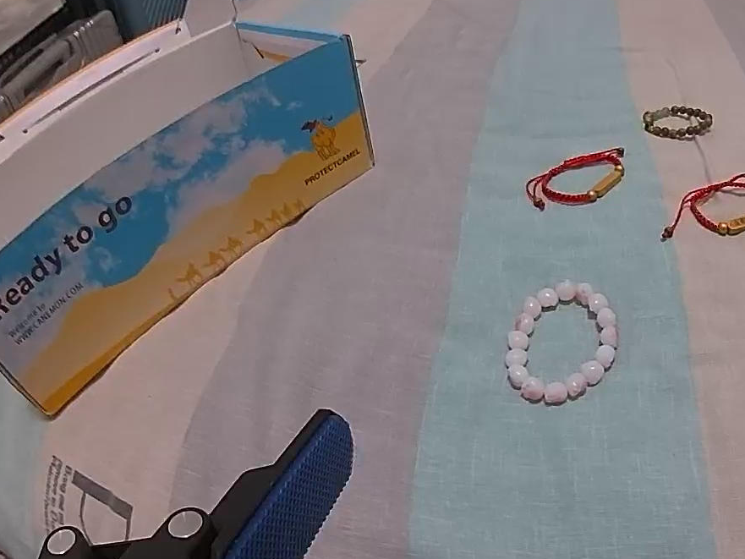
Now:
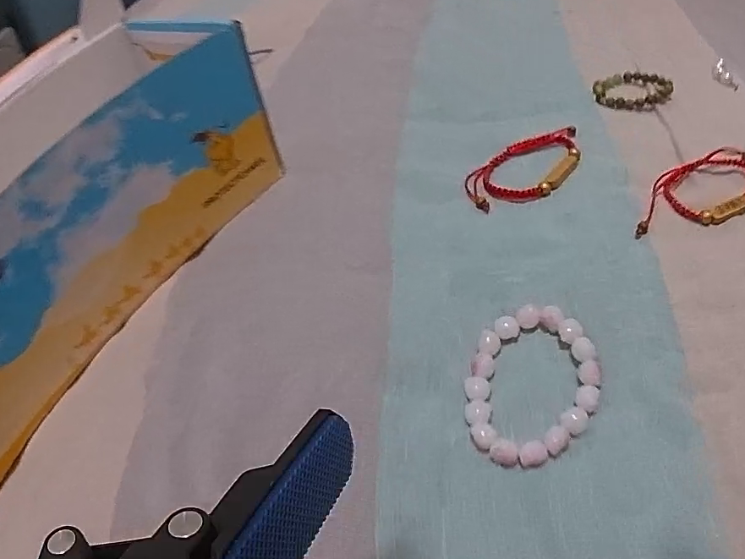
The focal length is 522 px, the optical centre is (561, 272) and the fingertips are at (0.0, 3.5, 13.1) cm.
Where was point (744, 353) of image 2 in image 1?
[740, 337]
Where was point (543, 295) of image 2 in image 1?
[580, 276]
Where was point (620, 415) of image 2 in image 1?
[630, 373]
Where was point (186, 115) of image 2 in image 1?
[300, 106]
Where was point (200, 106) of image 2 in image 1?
[312, 101]
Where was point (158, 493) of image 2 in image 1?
[237, 410]
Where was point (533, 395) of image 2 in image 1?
[562, 350]
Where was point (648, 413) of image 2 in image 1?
[653, 374]
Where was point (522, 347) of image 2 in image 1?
[558, 314]
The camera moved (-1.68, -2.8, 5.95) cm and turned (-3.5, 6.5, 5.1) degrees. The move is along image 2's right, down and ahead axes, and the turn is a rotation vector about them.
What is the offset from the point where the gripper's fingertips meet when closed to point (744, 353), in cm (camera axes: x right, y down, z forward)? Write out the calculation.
Same point in image 1: (740, 337)
Lens distortion: small
Without the rotation = (740, 337) rotated by (3.5, -6.5, -5.1) degrees = (679, 290)
Parallax in x = 679 − 744 = -65 px
Pixels from centre = 679 − 561 = 118 px
Depth = (focal length × move right − pixels from centre × move ahead) / parallax = (522 × (-1.68) − 118 × 5.95) / (-65) = (-876.96 − 702.1) / (-65) = -1579.06 / (-65) = 24.3 cm
Right of the camera ≈ 9.0 cm
Down from the camera ≈ 3.9 cm
From the fingertips = (right, down, depth) − fingertips = (9.0, 3.9, 24.3) − (0.0, 3.5, 13.1) = (9.0, 0.4, 11.2) cm
Would closing now pinch that exact spot? no
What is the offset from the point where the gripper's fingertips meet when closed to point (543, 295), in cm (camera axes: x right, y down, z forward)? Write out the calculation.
Same point in image 1: (580, 276)
Lens distortion: small
Without the rotation = (580, 276) rotated by (3.5, -6.5, -5.1) degrees = (520, 245)
Parallax in y = 245 − 295 = -50 px
Pixels from centre = 245 − 272 = -27 px
Depth = (focal length × move down − pixels from centre × move ahead) / parallax = (522 × (-2.8) − (-27) × 5.95) / (-50) = (-1461.6 − (-160.65)) / (-50) = -1300.95 / (-50) = 26.0 cm
Right of the camera = (x − centre x) × depth / focal length = (543 − 561) × 26.0 / 522 = -0.9 cm
Down from the camera = (y − centre y) × depth / focal length = (295 − 272) × 26.0 / 522 = 1.1 cm
From the fingertips = (right, down, depth) − fingertips = (-0.9, 1.1, 26.0) − (0.0, 3.5, 13.1) = (-0.9, -2.4, 12.9) cm
Would closing now pinch that exact spot? no
